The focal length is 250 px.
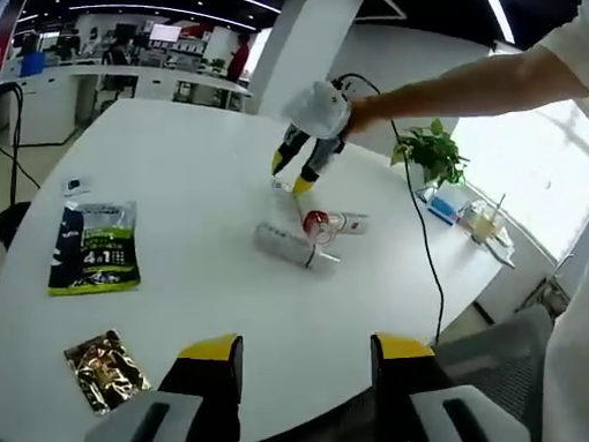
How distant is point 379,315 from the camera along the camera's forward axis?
0.30m

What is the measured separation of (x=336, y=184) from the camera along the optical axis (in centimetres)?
68.4

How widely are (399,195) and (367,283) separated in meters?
0.63

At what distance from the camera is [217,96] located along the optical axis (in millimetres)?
4377

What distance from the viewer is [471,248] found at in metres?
0.72

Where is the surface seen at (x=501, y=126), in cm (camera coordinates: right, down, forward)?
(203.2, -95.5, 162.2)

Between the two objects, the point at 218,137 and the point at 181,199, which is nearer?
the point at 181,199

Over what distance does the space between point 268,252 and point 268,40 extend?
318.2 centimetres

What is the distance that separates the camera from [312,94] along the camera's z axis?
0.30 meters

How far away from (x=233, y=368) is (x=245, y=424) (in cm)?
11.9

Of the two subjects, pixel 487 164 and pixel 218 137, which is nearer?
pixel 218 137

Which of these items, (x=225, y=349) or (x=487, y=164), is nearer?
(x=225, y=349)

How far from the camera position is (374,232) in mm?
508

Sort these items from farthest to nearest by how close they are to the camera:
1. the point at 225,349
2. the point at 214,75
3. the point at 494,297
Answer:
the point at 214,75 → the point at 494,297 → the point at 225,349

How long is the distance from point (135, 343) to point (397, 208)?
748 millimetres

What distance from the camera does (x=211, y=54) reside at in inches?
201.40

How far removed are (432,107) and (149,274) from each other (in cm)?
42.6

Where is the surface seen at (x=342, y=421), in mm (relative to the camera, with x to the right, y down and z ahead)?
(42, 182, 163)

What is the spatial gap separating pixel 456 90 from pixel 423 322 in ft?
1.14

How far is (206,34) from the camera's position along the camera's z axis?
473.1cm

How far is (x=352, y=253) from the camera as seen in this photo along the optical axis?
1.338 ft

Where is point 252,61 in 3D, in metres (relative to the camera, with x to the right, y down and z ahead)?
(-1.006, -3.685, 4.731)

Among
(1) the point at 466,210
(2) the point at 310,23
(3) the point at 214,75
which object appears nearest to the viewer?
(1) the point at 466,210
